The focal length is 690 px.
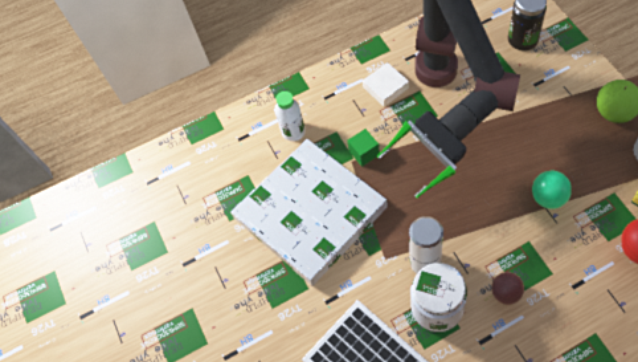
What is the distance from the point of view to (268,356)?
3.728 feet

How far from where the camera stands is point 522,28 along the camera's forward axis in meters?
1.29

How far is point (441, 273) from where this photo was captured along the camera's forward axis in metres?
1.06

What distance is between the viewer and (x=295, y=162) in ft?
4.14

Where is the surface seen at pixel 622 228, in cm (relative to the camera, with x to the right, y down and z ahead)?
(52.6, 8.3, 115.6)

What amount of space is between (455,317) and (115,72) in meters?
1.50

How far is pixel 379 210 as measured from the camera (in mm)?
1207

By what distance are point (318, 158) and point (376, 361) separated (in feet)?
1.23

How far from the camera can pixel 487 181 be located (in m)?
1.23

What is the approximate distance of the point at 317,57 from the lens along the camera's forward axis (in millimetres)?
2320

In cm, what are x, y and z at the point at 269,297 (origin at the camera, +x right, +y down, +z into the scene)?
(-8.2, 19.6, 118.2)

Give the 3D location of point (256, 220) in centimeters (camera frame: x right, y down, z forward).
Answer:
(-10.7, 6.9, 121.6)

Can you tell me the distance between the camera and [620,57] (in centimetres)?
217.5

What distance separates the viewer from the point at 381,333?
1.11 meters
